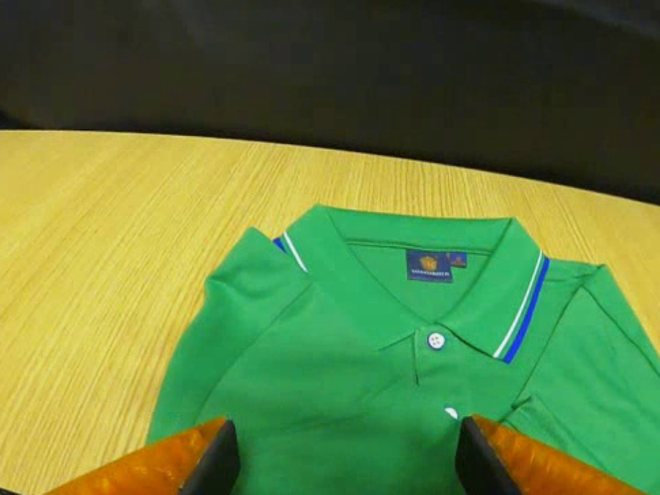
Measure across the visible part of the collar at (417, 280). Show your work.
True size ≈ 13.4 cm
Edges: (303, 268), (535, 293)
Size in pixels = sqrt((535 - 303)^2 + (293 - 268)^2) = 233 px
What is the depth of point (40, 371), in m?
0.165
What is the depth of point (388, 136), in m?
0.363
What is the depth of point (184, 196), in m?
0.297
